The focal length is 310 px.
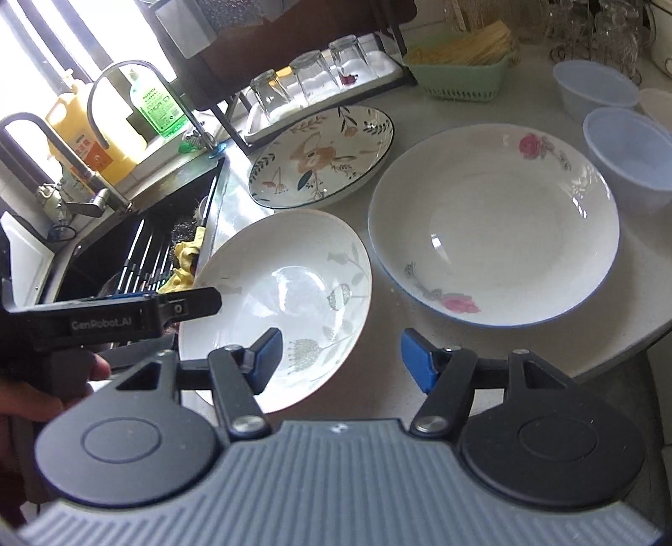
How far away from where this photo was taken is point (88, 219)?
71.1cm

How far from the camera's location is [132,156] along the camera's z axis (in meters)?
0.603

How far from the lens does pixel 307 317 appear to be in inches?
9.90

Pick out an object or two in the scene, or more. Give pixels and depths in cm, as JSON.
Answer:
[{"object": "rose plate", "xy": [495, 223], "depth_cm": 22.8}, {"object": "leaf plate", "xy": [285, 294], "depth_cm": 27.3}]

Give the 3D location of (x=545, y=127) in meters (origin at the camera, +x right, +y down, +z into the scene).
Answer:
(0.227, -0.148, 0.269)

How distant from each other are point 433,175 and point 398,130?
116 mm

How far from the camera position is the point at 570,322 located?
0.550 feet

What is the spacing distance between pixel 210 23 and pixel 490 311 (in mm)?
457

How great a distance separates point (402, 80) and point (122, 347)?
545 millimetres

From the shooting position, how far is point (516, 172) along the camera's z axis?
24.3 centimetres

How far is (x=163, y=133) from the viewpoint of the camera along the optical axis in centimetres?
59.7

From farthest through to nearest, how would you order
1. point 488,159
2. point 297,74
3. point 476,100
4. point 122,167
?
point 122,167 > point 297,74 > point 476,100 > point 488,159

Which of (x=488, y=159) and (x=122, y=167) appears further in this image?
(x=122, y=167)

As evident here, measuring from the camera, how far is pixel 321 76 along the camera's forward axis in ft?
1.414

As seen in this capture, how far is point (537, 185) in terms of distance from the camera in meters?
0.227

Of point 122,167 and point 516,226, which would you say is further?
point 122,167

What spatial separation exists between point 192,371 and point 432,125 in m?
0.352

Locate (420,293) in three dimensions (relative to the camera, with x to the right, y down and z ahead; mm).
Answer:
(51, 22, 197)
